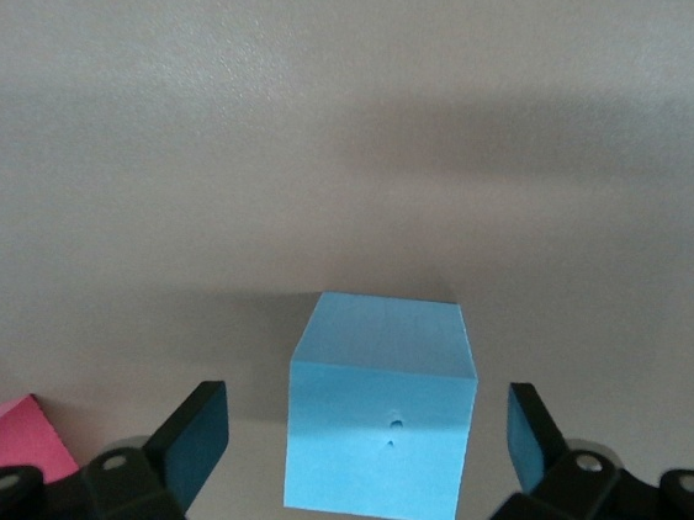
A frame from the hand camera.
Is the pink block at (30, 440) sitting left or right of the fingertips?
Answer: I'd say left.
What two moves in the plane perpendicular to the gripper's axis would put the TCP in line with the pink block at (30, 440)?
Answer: Move the gripper 6.1 in to the left and 1.5 in down.
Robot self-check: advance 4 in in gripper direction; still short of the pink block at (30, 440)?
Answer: No
